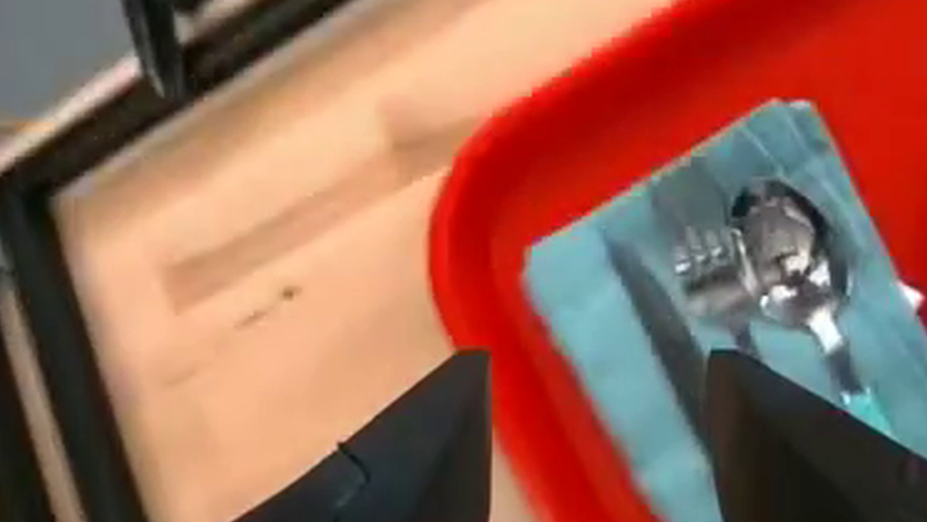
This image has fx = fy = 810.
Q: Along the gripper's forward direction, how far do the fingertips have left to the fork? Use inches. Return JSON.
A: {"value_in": 7.8}
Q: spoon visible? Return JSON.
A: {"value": true}
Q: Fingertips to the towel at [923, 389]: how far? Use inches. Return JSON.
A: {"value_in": 8.5}
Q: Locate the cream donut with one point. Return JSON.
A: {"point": null}
